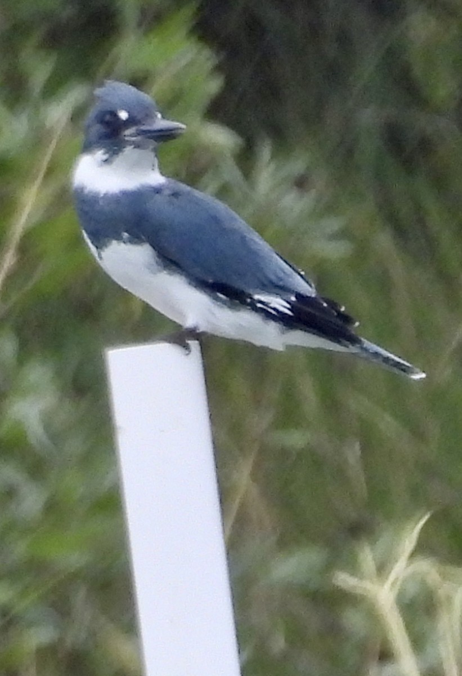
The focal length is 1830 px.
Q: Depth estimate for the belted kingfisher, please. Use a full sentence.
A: The camera is separated from the belted kingfisher by 1171 millimetres.
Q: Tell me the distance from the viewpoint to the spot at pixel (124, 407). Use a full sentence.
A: The distance from the camera to the spot at pixel (124, 407) is 1029 millimetres.
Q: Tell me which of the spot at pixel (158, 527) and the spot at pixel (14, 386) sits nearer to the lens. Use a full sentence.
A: Comparing how far the spot at pixel (158, 527) and the spot at pixel (14, 386) are from the camera, the nearer is the spot at pixel (158, 527).
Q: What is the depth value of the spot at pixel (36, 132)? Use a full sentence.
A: The camera is separated from the spot at pixel (36, 132) by 1404 millimetres.
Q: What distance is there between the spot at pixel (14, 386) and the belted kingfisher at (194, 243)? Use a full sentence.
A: Taking depth into account, the spot at pixel (14, 386) and the belted kingfisher at (194, 243) are 233 millimetres apart.
